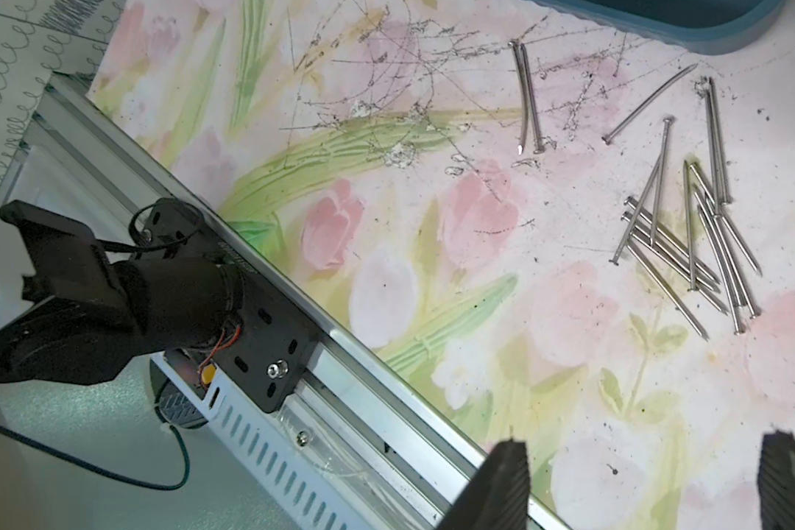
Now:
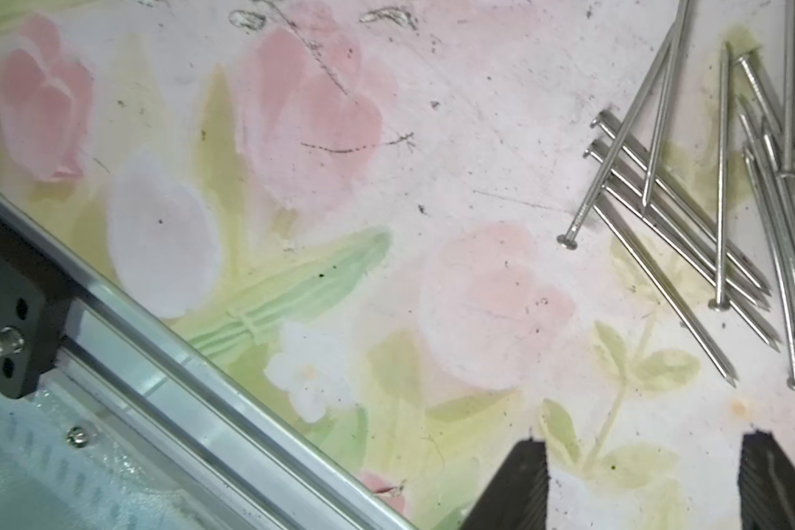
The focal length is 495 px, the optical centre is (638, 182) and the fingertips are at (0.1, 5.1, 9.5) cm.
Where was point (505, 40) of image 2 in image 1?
[582, 168]
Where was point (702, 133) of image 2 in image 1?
[678, 203]
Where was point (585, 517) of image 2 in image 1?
[627, 451]
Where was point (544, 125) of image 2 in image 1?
[601, 207]
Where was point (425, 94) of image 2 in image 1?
[541, 198]
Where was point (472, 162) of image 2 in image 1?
[564, 230]
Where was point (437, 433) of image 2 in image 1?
[536, 403]
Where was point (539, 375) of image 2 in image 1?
[598, 352]
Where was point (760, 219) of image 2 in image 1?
[710, 242]
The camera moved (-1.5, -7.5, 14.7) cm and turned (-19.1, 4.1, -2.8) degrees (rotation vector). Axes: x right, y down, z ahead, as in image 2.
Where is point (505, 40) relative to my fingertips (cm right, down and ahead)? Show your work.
In image 1: (582, 168)
Lens distortion: small, but non-square pixels can throw off triangulation
Estimated depth ~ 15.8 cm
Right of the camera ~ -4.3 cm
Down from the camera ~ -4.2 cm
Offset = (right, down, depth) - fingertips = (-4.3, -4.2, 15.8) - (0.1, 5.1, 9.5) = (-4.4, -9.3, 6.3) cm
If I closed now, would that point be between the fingertips? no
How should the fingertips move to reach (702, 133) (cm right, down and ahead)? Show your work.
In image 1: (678, 203)
Lens distortion: small
Corrected for the turn = (678, 203) rotated by (19.1, -4.1, 2.8) degrees = (646, 35)
Shift in y = 35 - 133 = -98 px
Pixels from centre = 35 - 182 = -147 px
Depth = (focal length * move down - pixels from centre * move ahead) / shift = (495 * (-7.5) - (-147) * 14.7) / (-98) = (-3712.5 - (-2160.9)) / (-98) = -1551.6 / (-98) = 15.8 cm
Right of the camera ~ 2.0 cm
Down from the camera ~ -1.4 cm
Offset = (right, down, depth) - fingertips = (2.0, -1.4, 15.8) - (0.1, 5.1, 9.5) = (1.9, -6.5, 6.3) cm
If I closed now, would that point be between the fingertips? no
